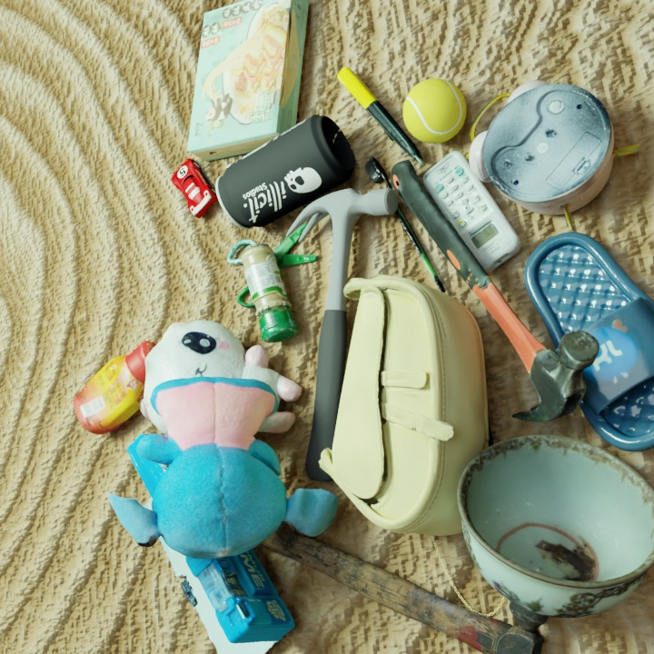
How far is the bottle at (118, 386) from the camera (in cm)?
102.2
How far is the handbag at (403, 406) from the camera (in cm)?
76.8
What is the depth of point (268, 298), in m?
0.91
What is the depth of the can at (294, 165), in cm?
93.9
